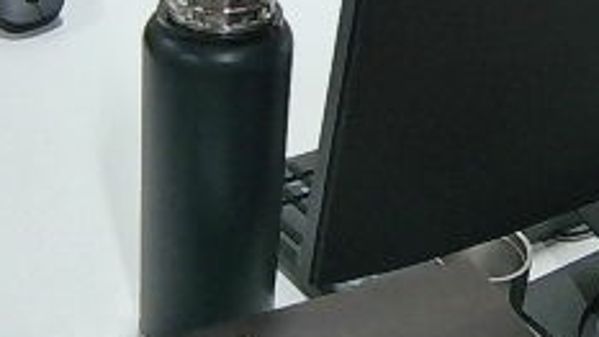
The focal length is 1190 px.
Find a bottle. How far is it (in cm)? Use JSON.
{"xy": [217, 34], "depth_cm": 53.8}
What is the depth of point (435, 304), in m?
0.579
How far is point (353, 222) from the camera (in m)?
0.462
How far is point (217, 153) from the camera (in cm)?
55.3
